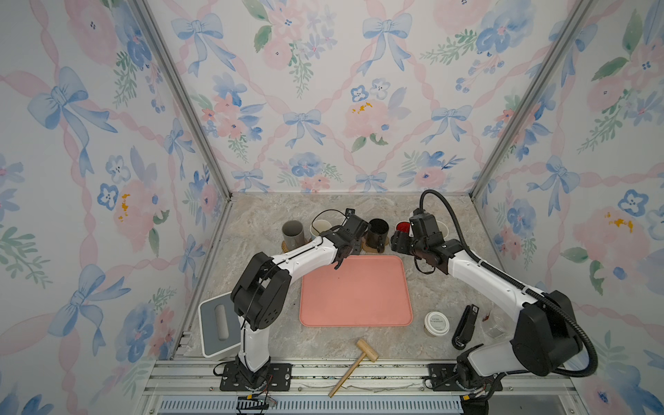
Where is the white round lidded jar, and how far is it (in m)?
(436, 323), 0.792 m
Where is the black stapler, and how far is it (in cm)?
(463, 334), 79.5 cm
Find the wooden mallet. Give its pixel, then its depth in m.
(370, 354), 0.780 m
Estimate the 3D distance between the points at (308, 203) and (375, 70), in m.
0.600
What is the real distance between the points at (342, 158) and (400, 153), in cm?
25.1
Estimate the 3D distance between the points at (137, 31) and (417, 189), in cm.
115.3
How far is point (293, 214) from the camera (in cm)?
115.3
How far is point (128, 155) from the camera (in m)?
0.662
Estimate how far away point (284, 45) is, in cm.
79.6
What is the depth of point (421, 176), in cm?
119.9
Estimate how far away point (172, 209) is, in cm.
85.9
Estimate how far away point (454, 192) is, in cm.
125.8
